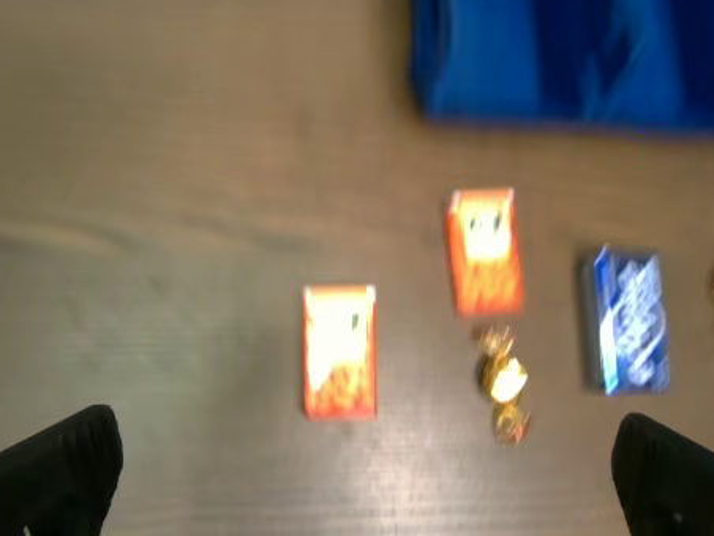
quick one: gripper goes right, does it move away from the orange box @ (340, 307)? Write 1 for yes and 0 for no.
1

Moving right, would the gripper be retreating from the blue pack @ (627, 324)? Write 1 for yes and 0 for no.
0

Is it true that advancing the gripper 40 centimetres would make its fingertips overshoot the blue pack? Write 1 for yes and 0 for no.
1

